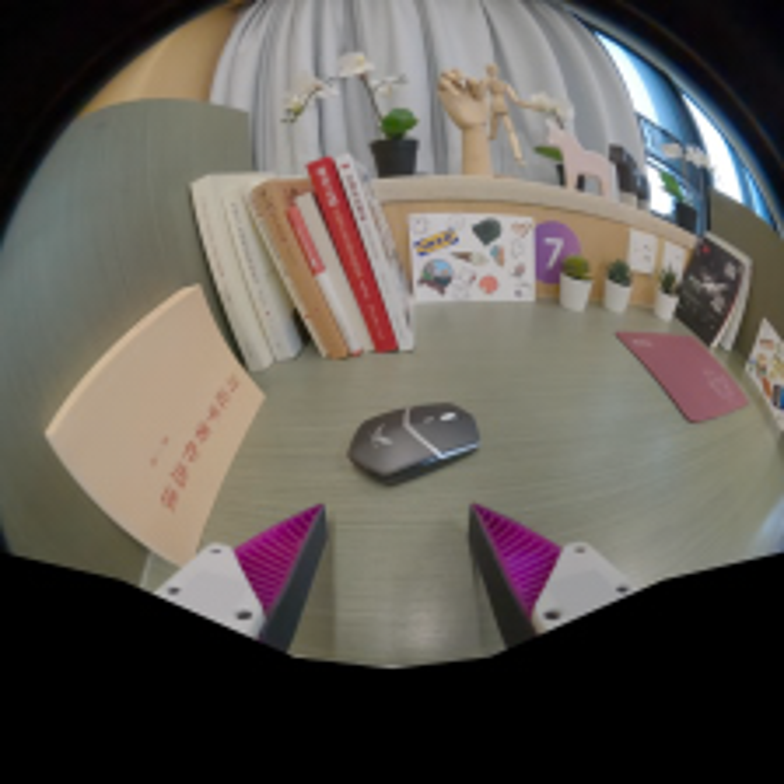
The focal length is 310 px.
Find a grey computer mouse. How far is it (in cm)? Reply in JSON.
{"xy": [414, 439], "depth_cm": 22.7}
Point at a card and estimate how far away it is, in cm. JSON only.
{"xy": [474, 253], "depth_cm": 45.0}
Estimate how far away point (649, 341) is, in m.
0.357
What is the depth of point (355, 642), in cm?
13.3
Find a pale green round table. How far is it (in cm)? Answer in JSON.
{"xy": [526, 449], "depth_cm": 24.0}
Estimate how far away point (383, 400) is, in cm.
31.1
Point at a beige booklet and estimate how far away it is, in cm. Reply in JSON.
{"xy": [159, 414], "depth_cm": 18.8}
